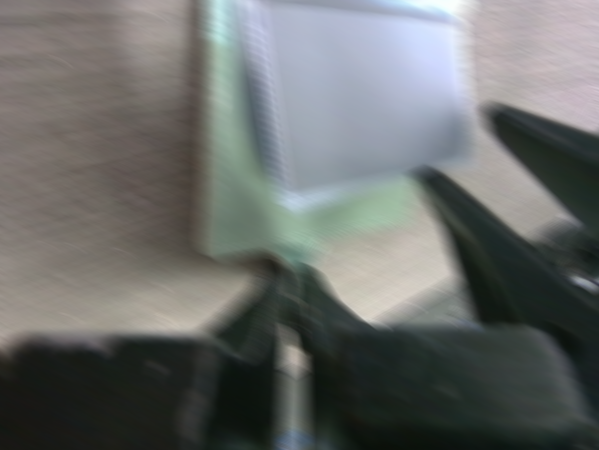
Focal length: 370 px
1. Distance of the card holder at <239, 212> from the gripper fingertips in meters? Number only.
0.043
